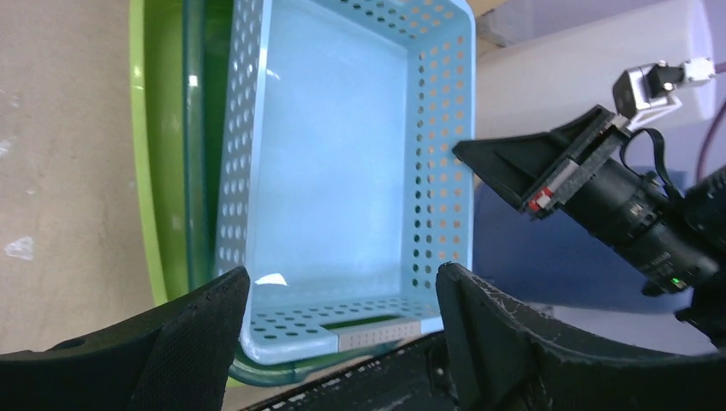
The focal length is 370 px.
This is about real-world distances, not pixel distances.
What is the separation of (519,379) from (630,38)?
548 millimetres

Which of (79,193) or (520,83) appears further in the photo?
(520,83)

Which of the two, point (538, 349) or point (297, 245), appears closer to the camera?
point (538, 349)

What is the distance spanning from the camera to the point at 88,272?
0.950 feet

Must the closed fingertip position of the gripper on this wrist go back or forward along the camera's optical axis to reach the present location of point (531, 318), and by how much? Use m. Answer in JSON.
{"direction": "back", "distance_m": 0.061}

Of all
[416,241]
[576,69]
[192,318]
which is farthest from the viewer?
[576,69]

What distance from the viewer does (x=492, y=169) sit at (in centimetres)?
32.4

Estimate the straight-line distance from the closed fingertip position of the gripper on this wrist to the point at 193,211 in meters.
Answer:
0.158

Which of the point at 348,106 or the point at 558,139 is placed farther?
the point at 348,106

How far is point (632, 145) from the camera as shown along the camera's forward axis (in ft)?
1.630

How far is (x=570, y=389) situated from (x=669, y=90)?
1.044 ft

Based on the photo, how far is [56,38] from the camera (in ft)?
0.927

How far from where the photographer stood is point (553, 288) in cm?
53.3

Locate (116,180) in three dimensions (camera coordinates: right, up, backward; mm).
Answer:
(-210, 24, -303)

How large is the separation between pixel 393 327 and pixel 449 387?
33.0 centimetres

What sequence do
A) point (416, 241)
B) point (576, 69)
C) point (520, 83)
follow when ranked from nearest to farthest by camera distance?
point (416, 241) < point (576, 69) < point (520, 83)

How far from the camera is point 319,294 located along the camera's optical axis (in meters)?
0.329

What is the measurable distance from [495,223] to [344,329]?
383 millimetres

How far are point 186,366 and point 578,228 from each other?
518 mm

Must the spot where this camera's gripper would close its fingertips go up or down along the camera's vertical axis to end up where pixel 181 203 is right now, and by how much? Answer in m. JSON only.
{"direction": "up", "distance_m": 0.029}

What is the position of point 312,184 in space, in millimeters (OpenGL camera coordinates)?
(-49, 22, -328)

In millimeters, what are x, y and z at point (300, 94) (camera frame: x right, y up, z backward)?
(-60, 101, -324)

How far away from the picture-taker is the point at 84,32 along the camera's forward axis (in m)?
0.294

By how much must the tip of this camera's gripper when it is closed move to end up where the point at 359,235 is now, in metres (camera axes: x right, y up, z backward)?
(-0.001, -0.001, -0.208)

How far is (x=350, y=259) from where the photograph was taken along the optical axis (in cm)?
34.9

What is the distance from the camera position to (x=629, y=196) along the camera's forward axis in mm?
277

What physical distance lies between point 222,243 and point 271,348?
0.078 m
